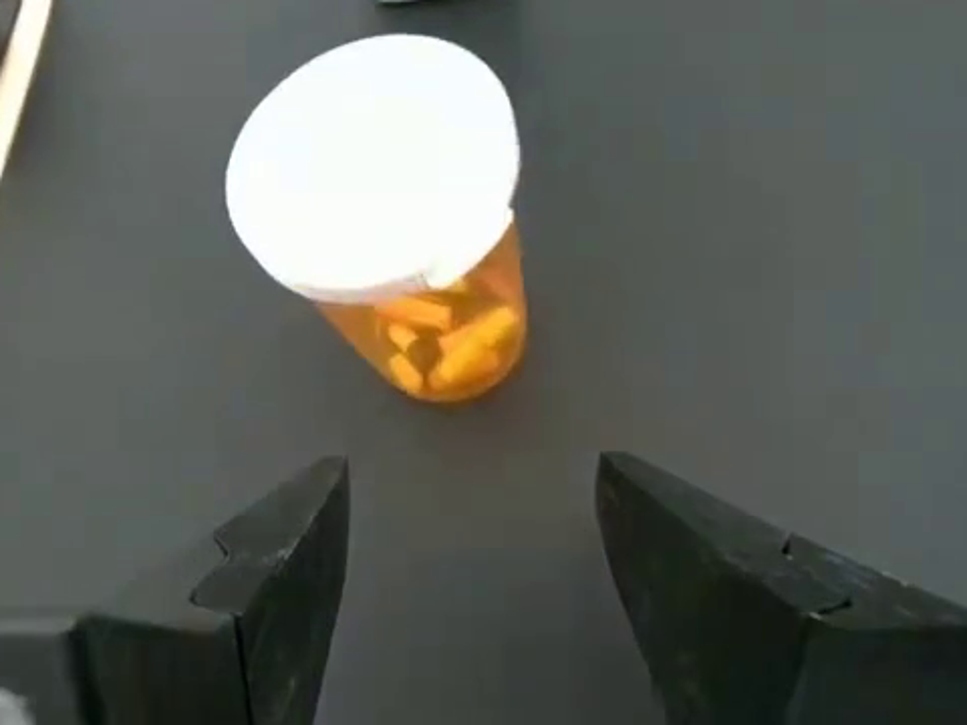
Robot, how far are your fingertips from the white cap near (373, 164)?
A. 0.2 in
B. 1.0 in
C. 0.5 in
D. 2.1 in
D

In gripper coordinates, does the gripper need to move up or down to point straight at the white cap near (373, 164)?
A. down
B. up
B

